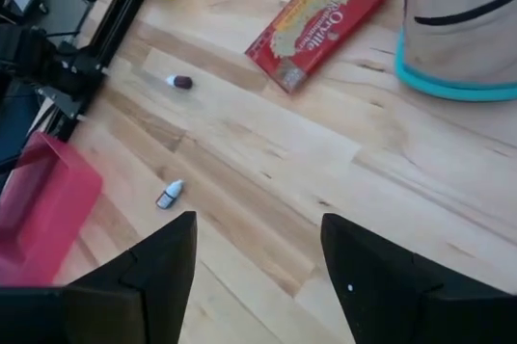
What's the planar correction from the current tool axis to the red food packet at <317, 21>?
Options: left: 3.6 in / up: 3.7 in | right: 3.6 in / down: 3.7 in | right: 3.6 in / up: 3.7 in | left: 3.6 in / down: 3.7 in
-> right: 3.6 in / up: 3.7 in
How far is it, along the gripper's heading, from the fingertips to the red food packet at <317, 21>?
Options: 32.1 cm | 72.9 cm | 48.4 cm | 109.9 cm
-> 32.1 cm
